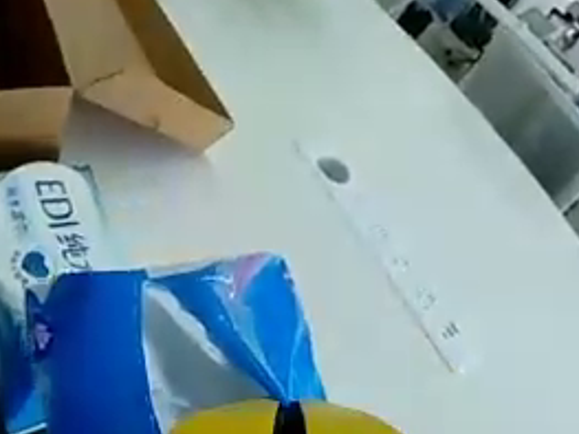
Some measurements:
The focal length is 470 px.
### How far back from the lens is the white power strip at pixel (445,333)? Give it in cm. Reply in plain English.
Roughly 42.6 centimetres from the viewpoint.

